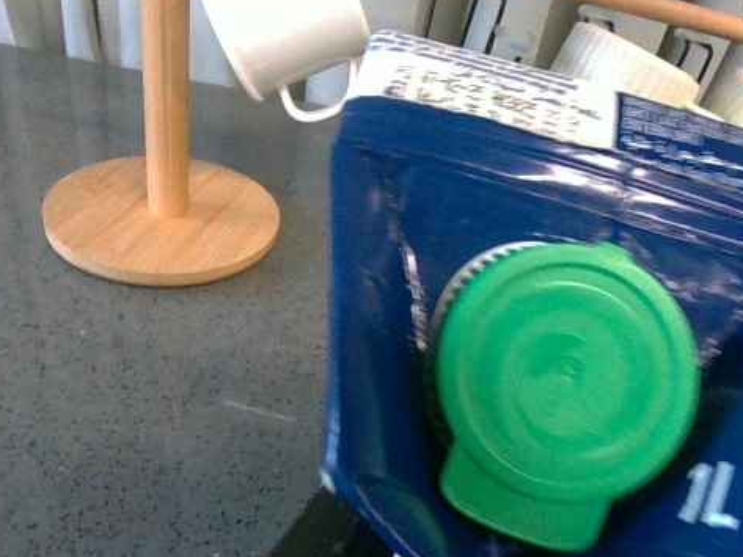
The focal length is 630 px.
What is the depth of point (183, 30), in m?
0.301
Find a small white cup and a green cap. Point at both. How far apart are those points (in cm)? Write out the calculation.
Small white cup: at (281, 11), depth ≈ 28.4 cm
Green cap: at (564, 394), depth ≈ 7.0 cm
Offset in the image plane ≈ 16.4 cm
Depth offset = 28.4 - 7.0 = 21.4 cm
Total distance = √(offset in the image plane² + depth offset²) = √(16.4² + 21.4²) = 27.0 cm
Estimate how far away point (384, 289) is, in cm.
7.2
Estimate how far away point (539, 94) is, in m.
0.083
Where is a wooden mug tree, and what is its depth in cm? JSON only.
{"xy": [165, 145], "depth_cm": 33.4}
